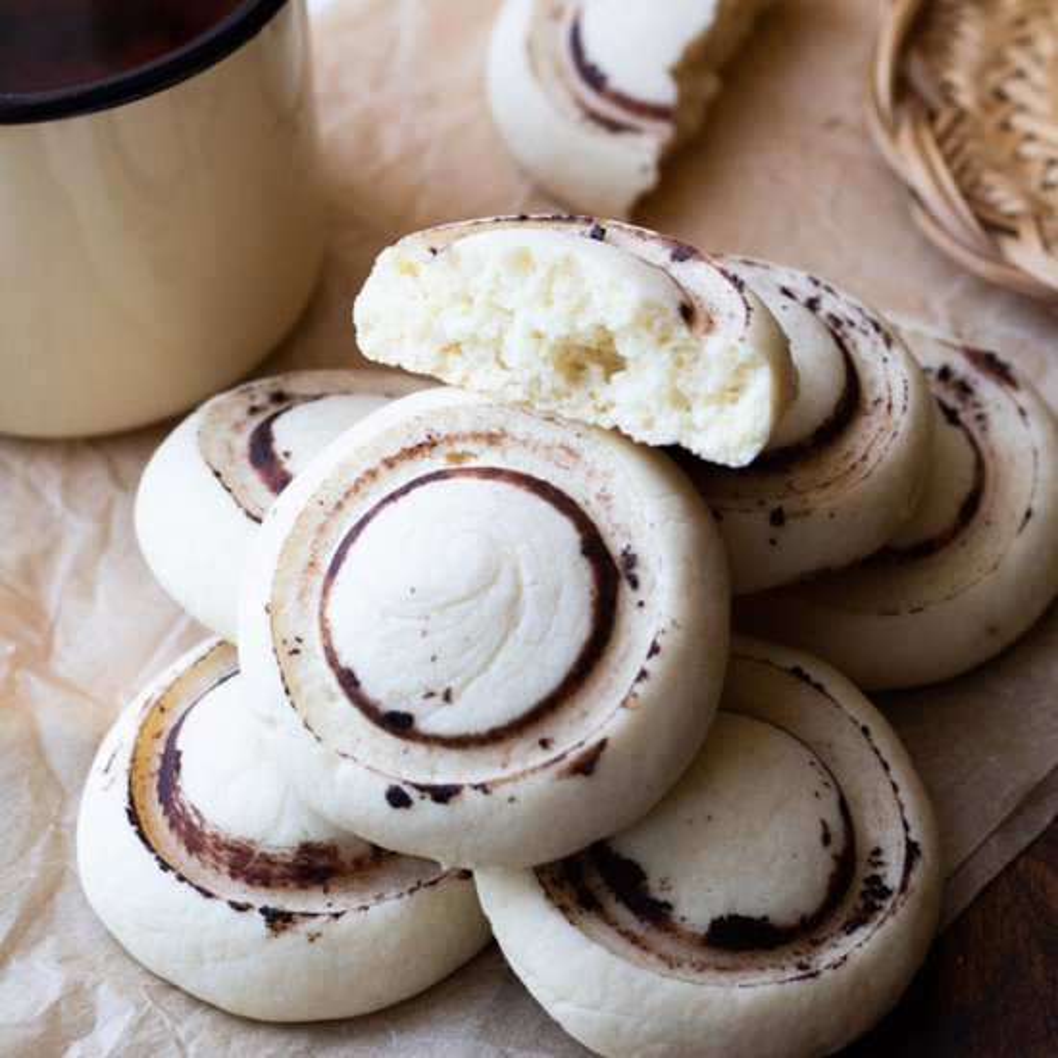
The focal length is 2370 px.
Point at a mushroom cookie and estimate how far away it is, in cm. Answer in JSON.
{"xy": [485, 631], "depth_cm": 33.5}
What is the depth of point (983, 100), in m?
0.460
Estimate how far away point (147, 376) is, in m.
0.414
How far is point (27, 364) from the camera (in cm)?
40.4
